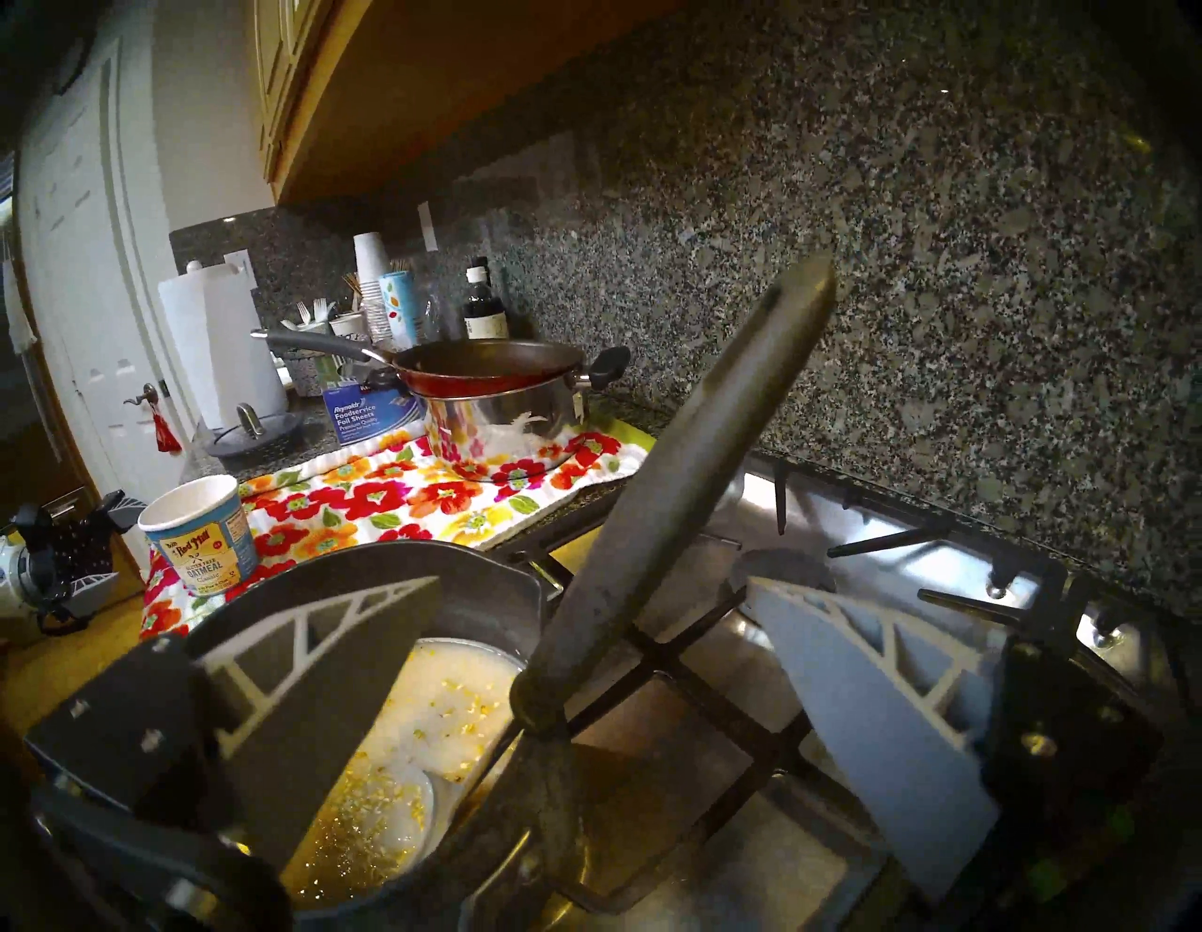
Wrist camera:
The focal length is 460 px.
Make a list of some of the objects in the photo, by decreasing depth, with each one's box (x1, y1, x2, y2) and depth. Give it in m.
white cup stack: [354, 232, 391, 343]; 0.983 m
utensil basket: [278, 350, 339, 397]; 0.877 m
dark glass bottle: [462, 256, 509, 339]; 0.736 m
paper towel roll: [159, 263, 287, 429]; 0.654 m
blue cardboard box: [323, 383, 424, 445]; 0.600 m
red frying pan: [252, 329, 629, 399]; 0.562 m
floral kitchen towel: [141, 421, 653, 638]; 0.503 m
stainless steel pot: [426, 373, 591, 481]; 0.469 m
oatmeal paper cup: [139, 475, 259, 597]; 0.338 m
black cooking pot: [185, 540, 580, 930]; 0.208 m
gas stove: [491, 455, 1187, 929]; 0.182 m

